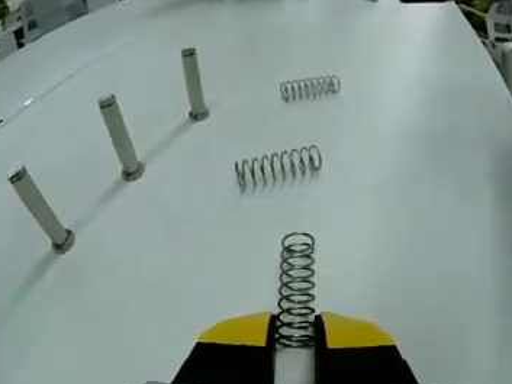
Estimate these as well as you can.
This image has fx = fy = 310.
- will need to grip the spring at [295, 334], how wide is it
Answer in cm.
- 1.6 cm
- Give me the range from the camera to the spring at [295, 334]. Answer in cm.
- 11.5 cm
